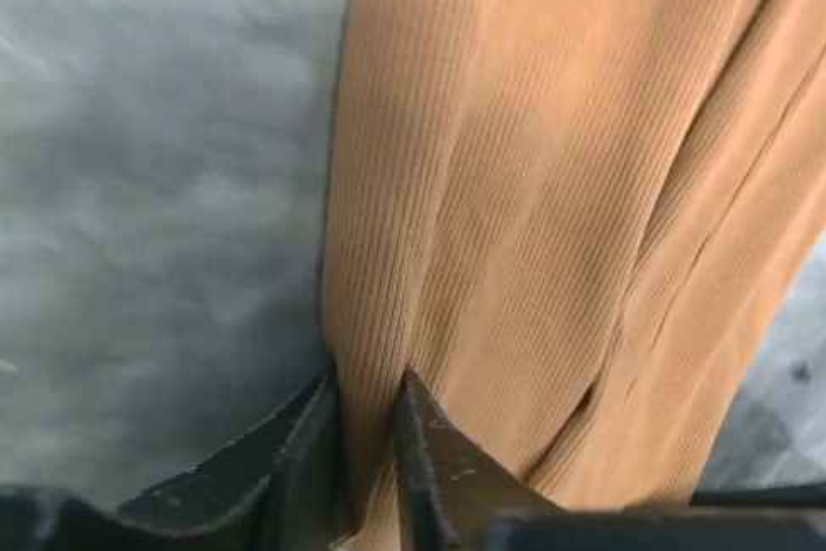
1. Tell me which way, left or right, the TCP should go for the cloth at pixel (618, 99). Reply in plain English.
Pretty sure it's right.
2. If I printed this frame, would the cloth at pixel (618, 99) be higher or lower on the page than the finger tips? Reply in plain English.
The cloth at pixel (618, 99) is higher in the frame.
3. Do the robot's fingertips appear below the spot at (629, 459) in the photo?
No.
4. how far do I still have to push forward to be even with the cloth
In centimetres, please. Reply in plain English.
Roughly 5.4 cm.
